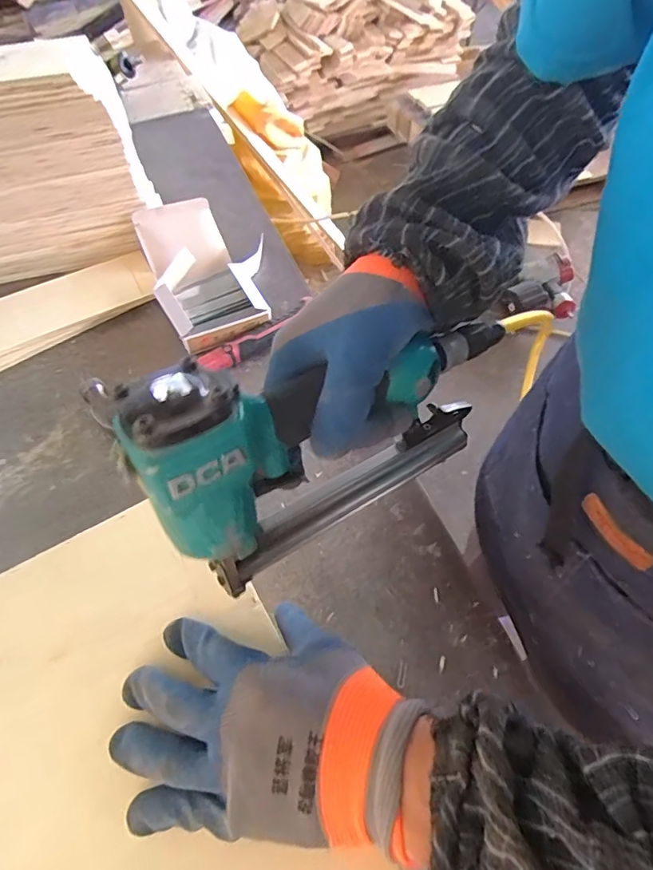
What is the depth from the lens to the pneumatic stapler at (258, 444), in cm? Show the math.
Edges: (111, 427), (505, 330)
Actual size parallel to the image plane ≈ 25.7 cm
Size in pixels = √((505 - 111)² + (427 - 330)²) = 406 px
Focal length ≈ 500 px
Depth = focal length · actual size / size in pixels = 500 · 25.7 / 406 = 31.7 cm
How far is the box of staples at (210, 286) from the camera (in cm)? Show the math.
Edges: (185, 200), (227, 341)
Actual size parallel to the image plane ≈ 21.3 cm
Size in pixels = √((227 - 185)² + (341 - 200)²) = 147 px
Depth = focal length · actual size / size in pixels = 500 · 21.3 / 147 = 72.4 cm
